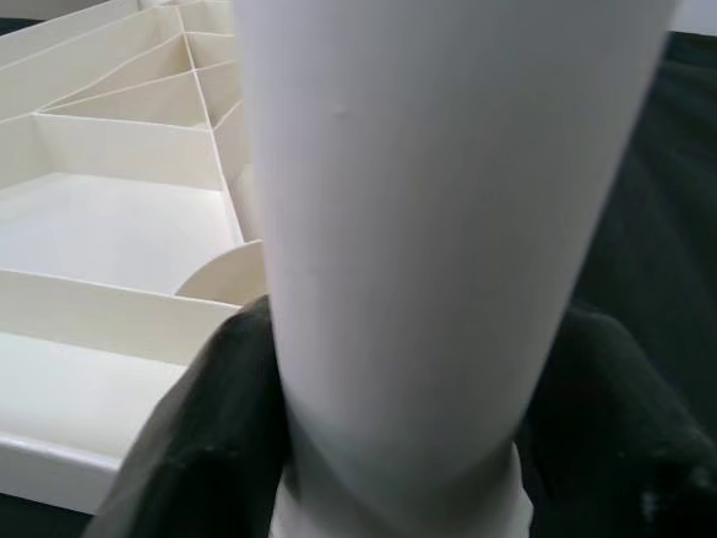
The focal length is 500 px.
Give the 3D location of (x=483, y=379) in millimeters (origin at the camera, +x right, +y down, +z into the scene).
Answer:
(14, 12, 55)

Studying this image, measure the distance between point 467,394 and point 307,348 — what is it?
1.9 cm

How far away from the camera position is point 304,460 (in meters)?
0.067

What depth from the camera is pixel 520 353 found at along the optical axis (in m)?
0.055

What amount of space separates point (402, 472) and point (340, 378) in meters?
0.016

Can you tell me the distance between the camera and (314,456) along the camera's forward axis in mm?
66

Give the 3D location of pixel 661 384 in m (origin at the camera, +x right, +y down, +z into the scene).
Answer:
(0.037, 0.014, 0.061)

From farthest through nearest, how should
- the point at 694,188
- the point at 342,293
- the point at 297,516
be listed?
the point at 694,188, the point at 297,516, the point at 342,293

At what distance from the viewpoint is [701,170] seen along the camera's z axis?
0.279 meters

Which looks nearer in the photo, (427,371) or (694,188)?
(427,371)

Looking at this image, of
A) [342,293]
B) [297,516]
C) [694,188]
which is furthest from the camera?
[694,188]

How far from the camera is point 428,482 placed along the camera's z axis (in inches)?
2.48

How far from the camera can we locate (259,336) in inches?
2.65

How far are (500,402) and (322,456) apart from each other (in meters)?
0.024

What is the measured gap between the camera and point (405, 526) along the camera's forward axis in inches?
2.65

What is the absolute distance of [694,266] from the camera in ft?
0.698

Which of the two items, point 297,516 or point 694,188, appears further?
point 694,188

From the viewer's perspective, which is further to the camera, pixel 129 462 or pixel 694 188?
pixel 694 188

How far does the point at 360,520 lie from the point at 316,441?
0.014 m

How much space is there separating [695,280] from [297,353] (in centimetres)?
20.9

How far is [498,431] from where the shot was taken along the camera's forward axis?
0.061m

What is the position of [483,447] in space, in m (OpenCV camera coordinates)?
(0.015, 0.022, 0.062)
